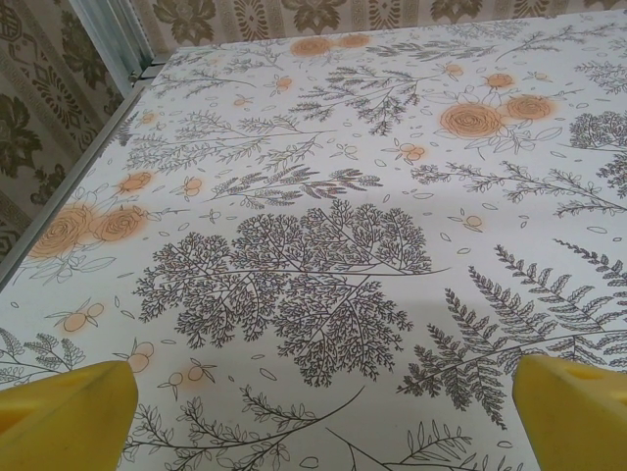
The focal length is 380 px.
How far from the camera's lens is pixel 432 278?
0.18 meters

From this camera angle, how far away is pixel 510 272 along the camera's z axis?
0.596ft

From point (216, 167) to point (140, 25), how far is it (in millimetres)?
275

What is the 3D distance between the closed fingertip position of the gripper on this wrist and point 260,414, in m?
0.08

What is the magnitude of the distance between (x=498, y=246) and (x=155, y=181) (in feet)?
0.72

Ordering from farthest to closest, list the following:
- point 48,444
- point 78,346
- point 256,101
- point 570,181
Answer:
point 256,101 > point 570,181 > point 78,346 > point 48,444

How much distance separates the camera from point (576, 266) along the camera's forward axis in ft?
0.59

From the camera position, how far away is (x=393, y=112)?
27.7cm

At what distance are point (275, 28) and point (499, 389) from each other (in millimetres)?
405

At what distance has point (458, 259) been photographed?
0.19m

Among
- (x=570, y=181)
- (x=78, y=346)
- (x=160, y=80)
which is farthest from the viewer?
(x=160, y=80)

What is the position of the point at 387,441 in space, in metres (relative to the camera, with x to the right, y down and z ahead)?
(0.027, 0.077, 0.143)

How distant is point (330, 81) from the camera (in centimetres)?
31.6

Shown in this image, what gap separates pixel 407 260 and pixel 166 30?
0.40 meters

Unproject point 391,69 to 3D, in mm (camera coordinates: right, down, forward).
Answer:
(62, -139, 317)

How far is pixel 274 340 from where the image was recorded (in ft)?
0.57

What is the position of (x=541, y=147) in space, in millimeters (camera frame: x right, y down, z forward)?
(138, -54, 233)

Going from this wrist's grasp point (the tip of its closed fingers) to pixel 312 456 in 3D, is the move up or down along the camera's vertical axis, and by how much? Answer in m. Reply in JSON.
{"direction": "down", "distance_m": 0.049}

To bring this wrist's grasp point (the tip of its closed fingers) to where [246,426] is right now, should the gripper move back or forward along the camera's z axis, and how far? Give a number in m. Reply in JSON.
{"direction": "forward", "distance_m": 0.059}

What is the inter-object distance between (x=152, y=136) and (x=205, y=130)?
0.04 meters

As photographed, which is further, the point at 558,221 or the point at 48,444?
the point at 558,221

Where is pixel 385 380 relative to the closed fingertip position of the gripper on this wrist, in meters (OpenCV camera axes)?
(0.027, 0.025, 0.064)

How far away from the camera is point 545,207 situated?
0.668ft

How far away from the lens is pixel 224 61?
1.204ft

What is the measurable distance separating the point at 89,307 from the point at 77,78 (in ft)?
0.95

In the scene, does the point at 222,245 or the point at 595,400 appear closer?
the point at 595,400

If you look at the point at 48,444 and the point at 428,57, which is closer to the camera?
the point at 48,444
